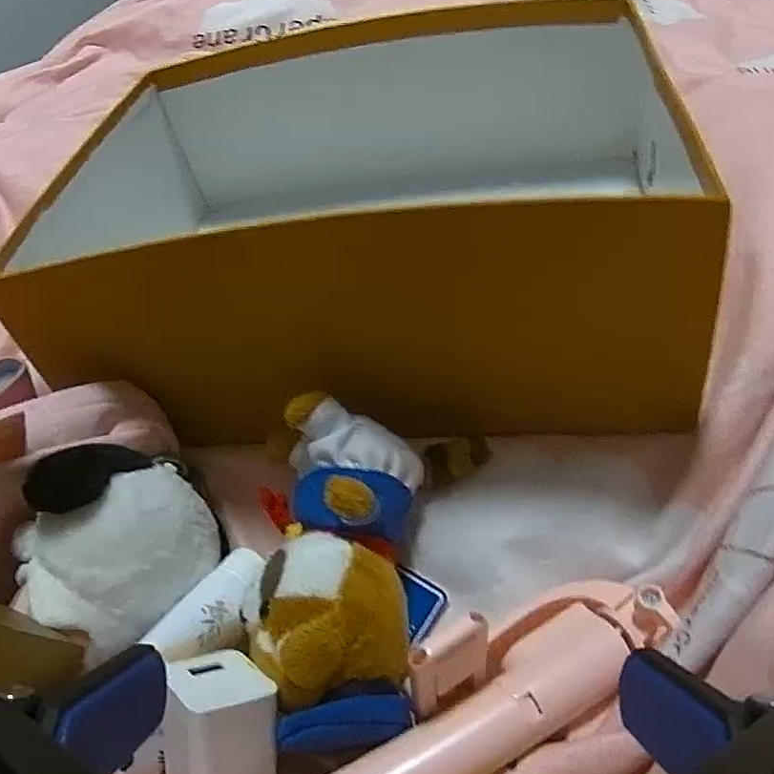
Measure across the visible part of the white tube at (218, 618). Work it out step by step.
Physical size ≈ 2.8 cm
Edges: (192, 590), (242, 643)
Apparent size = sqrt((242 - 192)^2 + (643 - 590)^2) = 73 px
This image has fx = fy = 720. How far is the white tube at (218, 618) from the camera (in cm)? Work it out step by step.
Depth = focal length * physical size / apparent size = 720 * 2.8 / 73 = 27.6 cm
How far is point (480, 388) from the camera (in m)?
0.28
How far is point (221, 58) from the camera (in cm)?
36.5
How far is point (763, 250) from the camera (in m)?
0.28
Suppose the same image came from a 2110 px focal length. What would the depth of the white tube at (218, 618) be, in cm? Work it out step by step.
Depth = focal length * physical size / apparent size = 2110 * 2.8 / 73 = 80.9 cm
